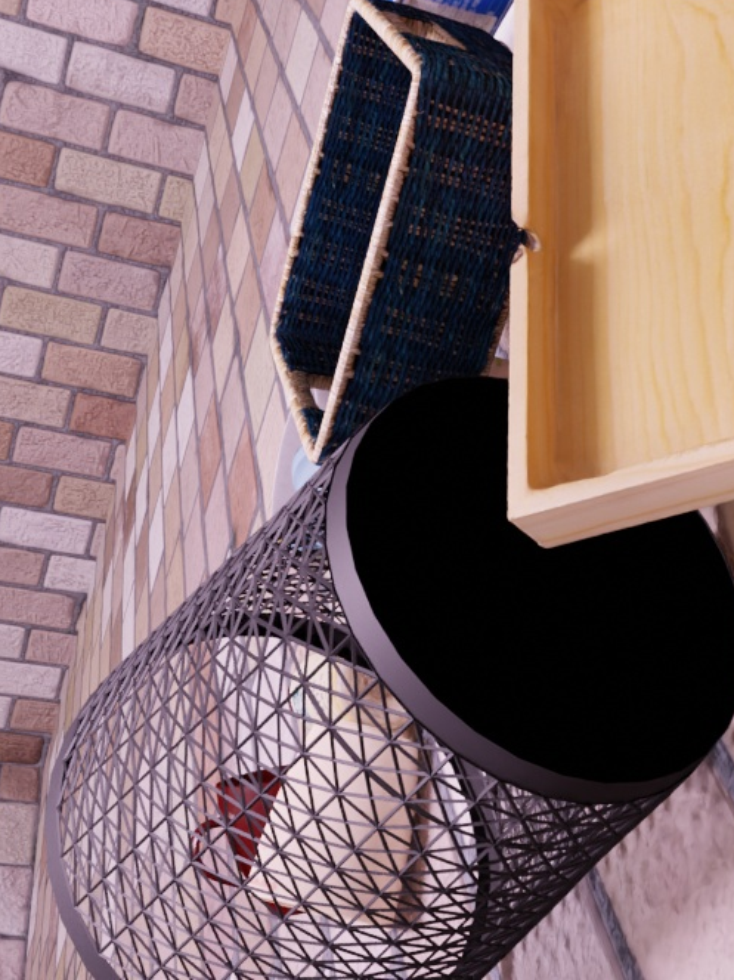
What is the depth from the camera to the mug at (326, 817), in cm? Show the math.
Edge pixels: (380, 714), (316, 916)
Actual size parallel to the image plane: about 12.3 cm
Size in pixels = sqrt((380 - 316)^2 + (916 - 714)^2) = 212 px
Focal length: about 1360 px
Depth = focal length * actual size / size in pixels = 1360 * 12.3 / 212 = 78.9 cm
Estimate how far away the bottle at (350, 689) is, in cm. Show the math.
Edge pixels: (291, 686), (412, 720)
Actual size parallel to the image plane: about 8.0 cm
Size in pixels = sqrt((412 - 291)^2 + (720 - 686)^2) = 126 px
Depth = focal length * actual size / size in pixels = 1360 * 8.0 / 126 = 86.3 cm
